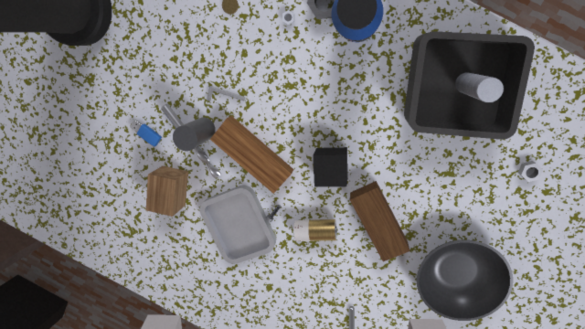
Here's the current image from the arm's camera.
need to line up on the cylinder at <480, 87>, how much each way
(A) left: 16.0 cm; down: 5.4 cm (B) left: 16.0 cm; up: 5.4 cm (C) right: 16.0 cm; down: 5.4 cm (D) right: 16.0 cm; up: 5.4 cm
D
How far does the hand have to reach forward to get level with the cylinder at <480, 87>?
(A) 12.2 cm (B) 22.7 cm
B
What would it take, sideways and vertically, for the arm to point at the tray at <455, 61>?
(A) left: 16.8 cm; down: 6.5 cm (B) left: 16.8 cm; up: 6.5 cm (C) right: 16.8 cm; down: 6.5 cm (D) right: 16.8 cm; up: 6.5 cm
D
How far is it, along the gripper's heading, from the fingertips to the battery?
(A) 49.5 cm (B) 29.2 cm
B
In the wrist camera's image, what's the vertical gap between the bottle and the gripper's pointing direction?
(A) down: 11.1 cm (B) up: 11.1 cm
B
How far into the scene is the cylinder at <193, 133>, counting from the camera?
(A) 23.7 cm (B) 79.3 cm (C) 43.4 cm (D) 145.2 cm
C
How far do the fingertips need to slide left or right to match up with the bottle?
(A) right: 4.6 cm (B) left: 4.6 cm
A
